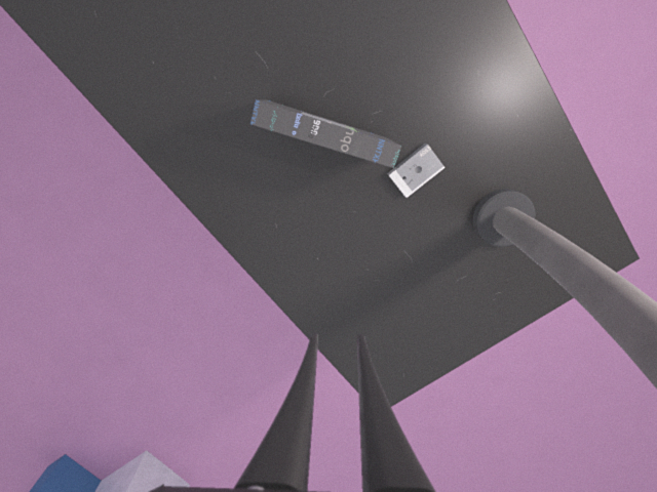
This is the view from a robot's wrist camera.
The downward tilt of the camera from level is 70°.
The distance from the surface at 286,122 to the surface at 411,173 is 21.3 cm.
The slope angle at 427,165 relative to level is 1°.
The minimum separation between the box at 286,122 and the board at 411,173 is 2.8 cm.
